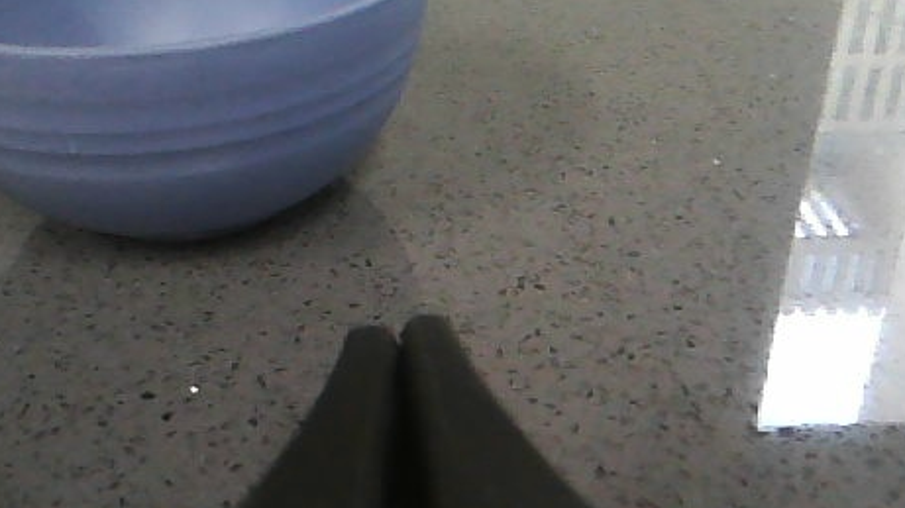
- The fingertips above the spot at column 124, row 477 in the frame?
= yes
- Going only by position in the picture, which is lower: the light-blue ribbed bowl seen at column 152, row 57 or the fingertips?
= the fingertips
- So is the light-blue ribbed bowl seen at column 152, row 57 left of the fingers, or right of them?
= left
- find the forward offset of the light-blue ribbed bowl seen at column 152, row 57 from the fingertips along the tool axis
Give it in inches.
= 3.8
